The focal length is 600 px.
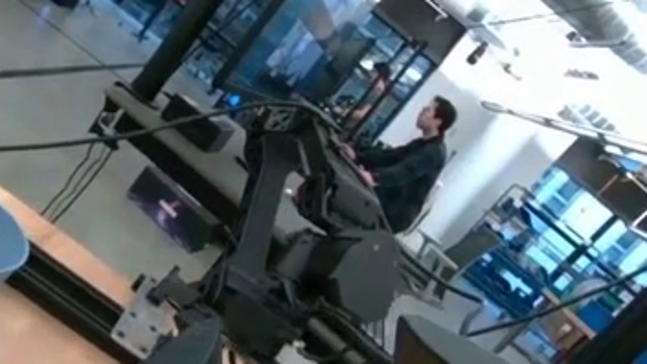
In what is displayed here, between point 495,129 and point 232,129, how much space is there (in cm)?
420.2

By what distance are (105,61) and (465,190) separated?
3.159 m

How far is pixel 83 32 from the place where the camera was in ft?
16.375

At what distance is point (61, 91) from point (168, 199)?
143.4 cm

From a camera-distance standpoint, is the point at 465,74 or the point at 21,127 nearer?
the point at 21,127

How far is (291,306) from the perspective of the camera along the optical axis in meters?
0.518

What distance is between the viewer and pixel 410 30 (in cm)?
511.2

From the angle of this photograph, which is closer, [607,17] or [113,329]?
[113,329]

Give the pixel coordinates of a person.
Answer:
(429, 155)

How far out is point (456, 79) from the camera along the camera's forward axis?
5118 millimetres

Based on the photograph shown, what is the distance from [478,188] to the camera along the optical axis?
200.57 inches

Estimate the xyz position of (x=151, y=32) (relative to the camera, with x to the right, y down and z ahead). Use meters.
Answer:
(-1.462, -1.267, 5.017)

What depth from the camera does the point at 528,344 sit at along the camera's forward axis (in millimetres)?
5028

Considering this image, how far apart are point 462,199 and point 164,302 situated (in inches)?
178.63

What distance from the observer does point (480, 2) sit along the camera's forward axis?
16.433ft

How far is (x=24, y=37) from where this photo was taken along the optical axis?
14.704 feet

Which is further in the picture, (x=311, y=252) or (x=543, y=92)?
(x=543, y=92)

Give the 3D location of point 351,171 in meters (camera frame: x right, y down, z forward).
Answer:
(0.028, -0.010, 0.639)
